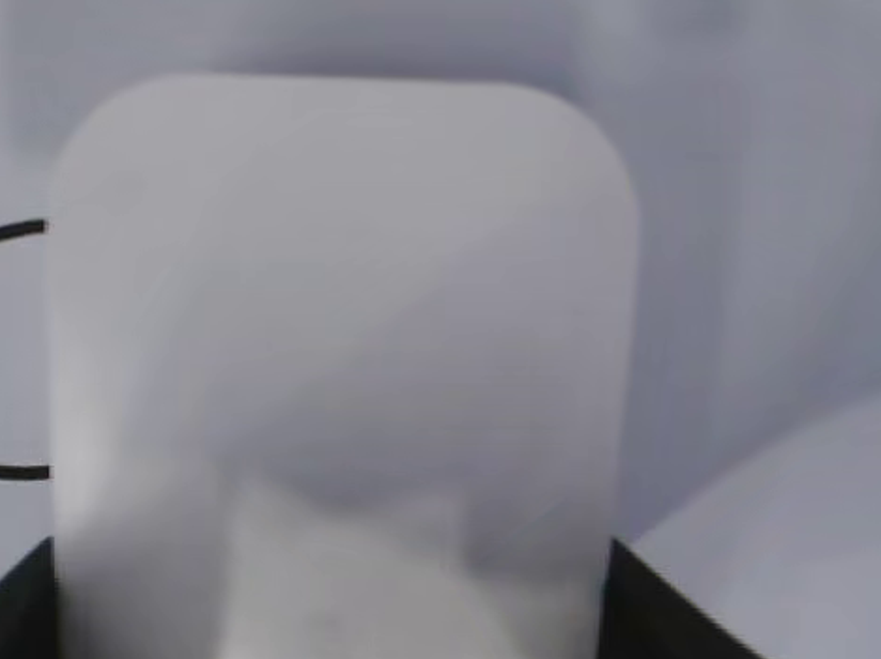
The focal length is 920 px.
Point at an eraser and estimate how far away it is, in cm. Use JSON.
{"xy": [333, 447], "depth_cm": 10.0}
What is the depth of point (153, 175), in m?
0.094
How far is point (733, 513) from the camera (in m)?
0.132
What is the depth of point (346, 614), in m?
0.105
